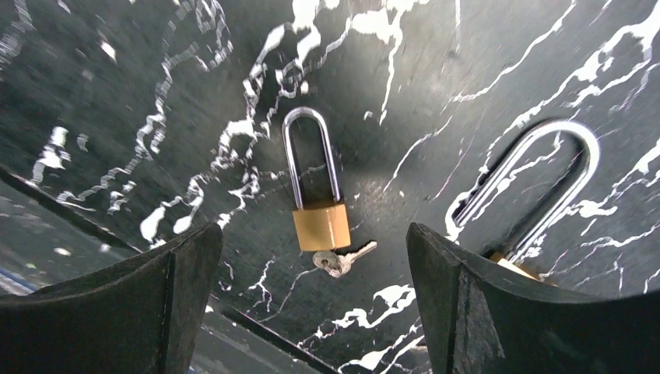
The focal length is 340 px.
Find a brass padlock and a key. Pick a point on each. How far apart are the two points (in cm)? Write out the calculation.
Brass padlock: pixel (321, 217), depth ≈ 18.6 cm
Key: pixel (335, 262), depth ≈ 20.3 cm
Difference across the image ≈ 3.0 cm
Depth difference = 20.3 - 18.6 = 1.7 cm
Total distance = √(difference across the image² + depth difference²) = √(3.0² + 1.7²) = 3.4 cm
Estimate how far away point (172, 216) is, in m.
0.202
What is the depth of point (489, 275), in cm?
8.4
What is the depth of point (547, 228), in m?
0.203
